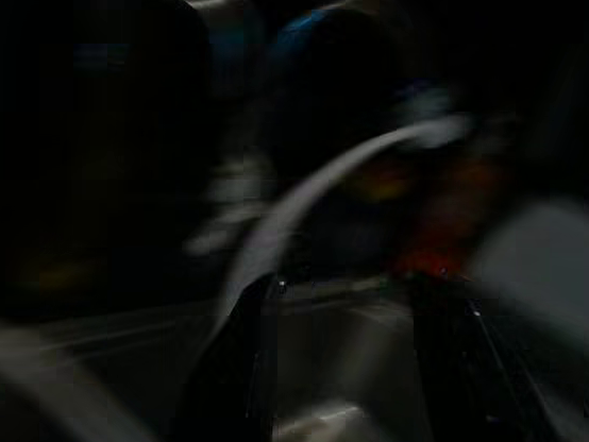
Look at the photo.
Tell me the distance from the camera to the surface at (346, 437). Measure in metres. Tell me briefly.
Its depth is about 0.572 m.
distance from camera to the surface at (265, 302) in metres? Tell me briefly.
Roughly 0.089 m from the viewpoint.
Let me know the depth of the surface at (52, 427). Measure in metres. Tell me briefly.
Around 0.302 m.
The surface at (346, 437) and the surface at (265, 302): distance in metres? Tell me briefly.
The distance is about 0.560 m.
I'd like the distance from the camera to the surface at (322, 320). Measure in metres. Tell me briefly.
Somewhere near 0.544 m.
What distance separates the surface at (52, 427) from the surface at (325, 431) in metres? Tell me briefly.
Estimated: 0.370 m.
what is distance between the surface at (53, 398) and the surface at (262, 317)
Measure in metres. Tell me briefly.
Just about 0.289 m.
